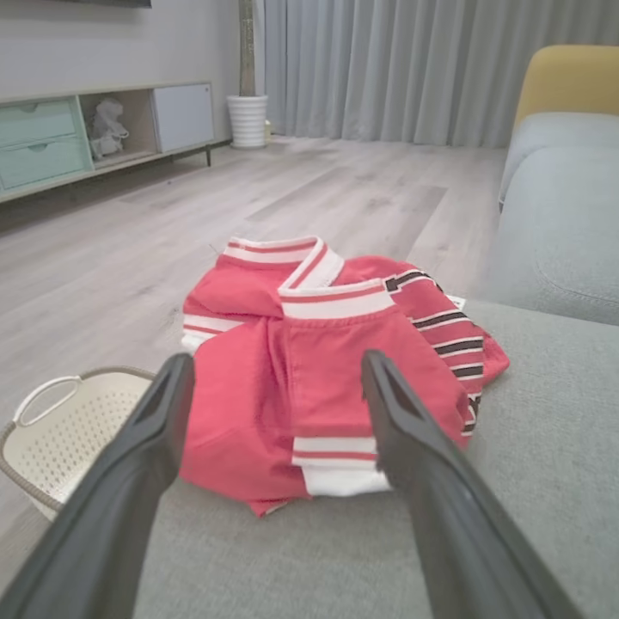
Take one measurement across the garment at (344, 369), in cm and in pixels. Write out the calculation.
Real span ≈ 13.4 cm
Endpoints: (344, 259), (344, 496)
Span in the image = 496 - 259 = 237 px
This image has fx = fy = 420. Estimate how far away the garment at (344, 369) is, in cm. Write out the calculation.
Depth = focal length * real span / span in the image = 420 * 13.4 / 237 = 23.7 cm
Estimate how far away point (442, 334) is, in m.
0.258
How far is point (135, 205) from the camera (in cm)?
205.4
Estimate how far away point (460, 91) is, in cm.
319.6
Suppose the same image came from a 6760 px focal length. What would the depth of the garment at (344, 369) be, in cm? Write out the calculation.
Depth = focal length * real span / span in the image = 6760 * 13.4 / 237 = 382.2 cm
